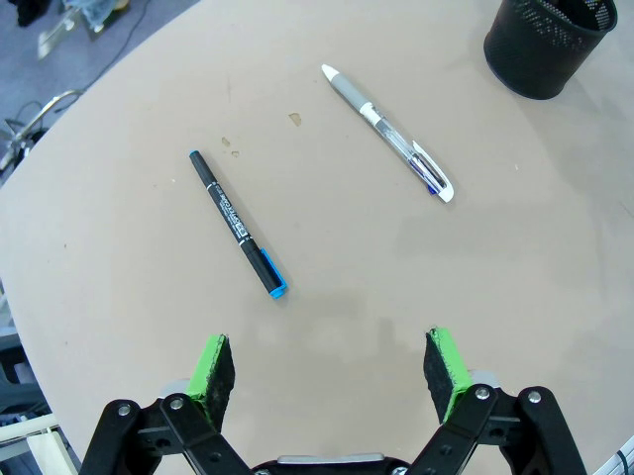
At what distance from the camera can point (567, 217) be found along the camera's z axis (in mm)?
227

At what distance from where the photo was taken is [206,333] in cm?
25.7

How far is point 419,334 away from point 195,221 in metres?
0.187

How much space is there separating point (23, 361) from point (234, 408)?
1808mm

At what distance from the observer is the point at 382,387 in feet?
0.765

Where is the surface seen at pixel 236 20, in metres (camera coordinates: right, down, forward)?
(-0.076, -0.211, 0.290)

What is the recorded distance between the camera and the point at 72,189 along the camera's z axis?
295mm

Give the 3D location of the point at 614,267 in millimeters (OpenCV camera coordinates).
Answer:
(237, 20, 215)

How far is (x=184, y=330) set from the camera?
260 millimetres

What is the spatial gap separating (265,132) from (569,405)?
32.3 cm

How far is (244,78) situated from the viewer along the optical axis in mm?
280

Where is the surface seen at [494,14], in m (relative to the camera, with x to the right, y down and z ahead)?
(0.165, -0.211, 0.255)

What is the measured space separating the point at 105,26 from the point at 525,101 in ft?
6.678

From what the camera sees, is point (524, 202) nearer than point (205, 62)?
Yes

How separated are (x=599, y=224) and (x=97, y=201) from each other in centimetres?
43.2

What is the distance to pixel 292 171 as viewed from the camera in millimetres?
263

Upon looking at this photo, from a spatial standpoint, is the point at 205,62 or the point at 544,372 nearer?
the point at 544,372

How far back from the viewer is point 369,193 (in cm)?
25.3

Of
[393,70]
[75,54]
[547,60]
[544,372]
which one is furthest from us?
[75,54]

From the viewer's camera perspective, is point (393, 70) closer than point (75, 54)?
Yes

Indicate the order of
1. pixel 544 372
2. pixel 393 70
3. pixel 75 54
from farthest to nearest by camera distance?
1. pixel 75 54
2. pixel 393 70
3. pixel 544 372

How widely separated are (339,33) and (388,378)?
0.915ft

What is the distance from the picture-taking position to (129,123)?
0.962ft
